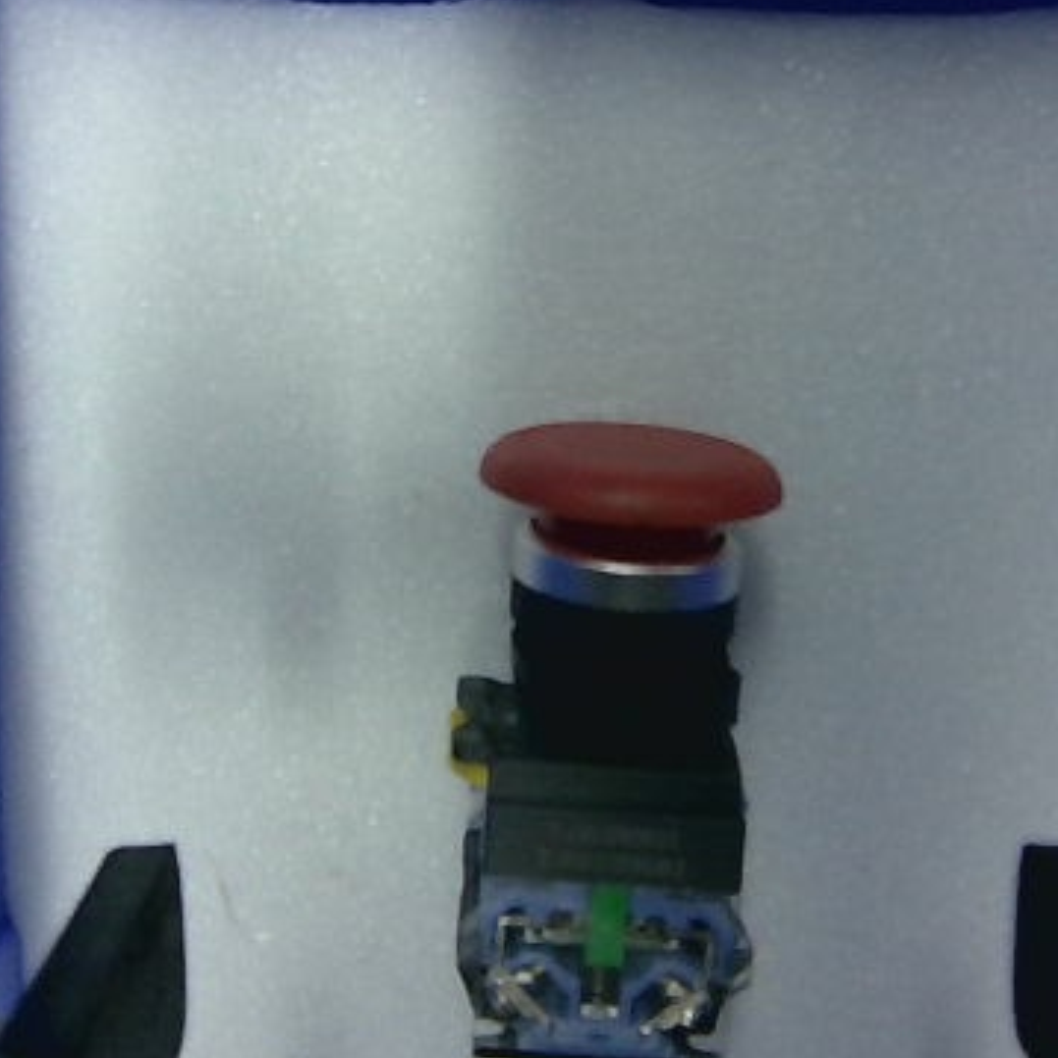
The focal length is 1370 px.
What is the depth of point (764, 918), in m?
0.202
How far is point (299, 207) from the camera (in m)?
0.193
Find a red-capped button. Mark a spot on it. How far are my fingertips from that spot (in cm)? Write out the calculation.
Where the fingertips would meet: pixel (611, 873), depth ≈ 16.0 cm
Red-capped button: pixel (587, 473), depth ≈ 16.5 cm
Forward = object depth - fingertip depth = 16.5 - 16.0 = 0.5 cm
Right of the fingertips ≈ -0.3 cm
Down from the fingertips ≈ -4.7 cm
Total distance = √(forward² + right² + down²) = √(0.5² + (-0.3)² + (-4.7)²) = 4.7 cm
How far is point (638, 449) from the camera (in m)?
0.176
